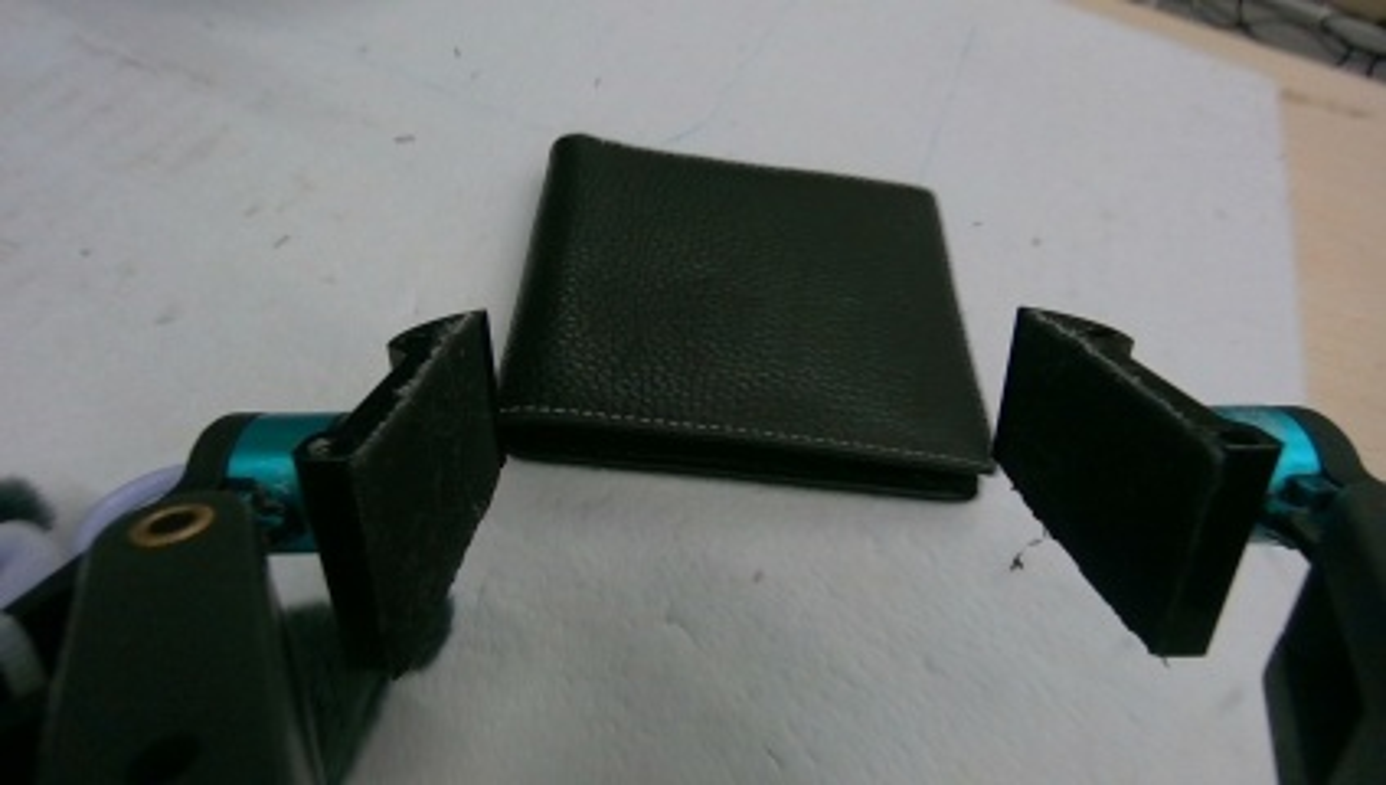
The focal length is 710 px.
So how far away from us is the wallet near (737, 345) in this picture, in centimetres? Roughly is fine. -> about 16 centimetres
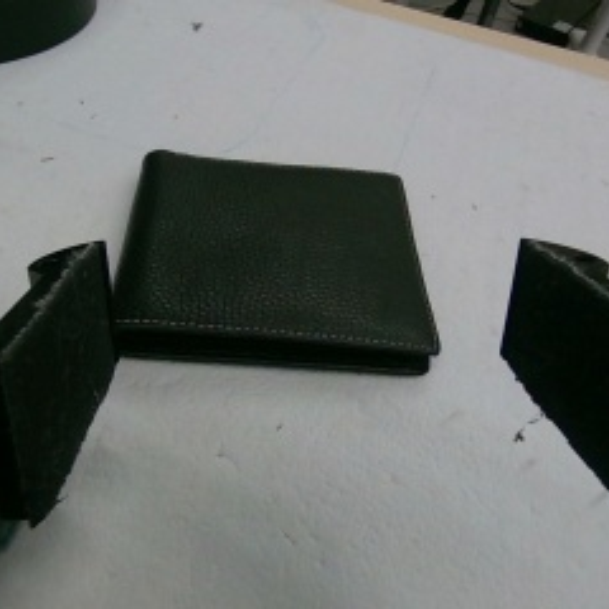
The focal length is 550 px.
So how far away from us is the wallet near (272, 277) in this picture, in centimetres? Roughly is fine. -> about 19 centimetres
